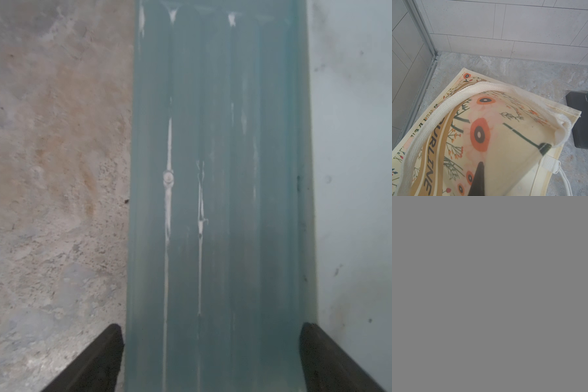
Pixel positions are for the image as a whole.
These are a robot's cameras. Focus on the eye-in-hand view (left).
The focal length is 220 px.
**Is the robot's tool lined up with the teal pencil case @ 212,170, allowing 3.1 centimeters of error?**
No.

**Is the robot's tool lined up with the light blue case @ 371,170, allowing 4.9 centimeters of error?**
No.

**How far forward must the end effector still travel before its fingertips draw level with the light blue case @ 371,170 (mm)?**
42 millimeters.

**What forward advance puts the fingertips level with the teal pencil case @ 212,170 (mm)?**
43 millimeters.

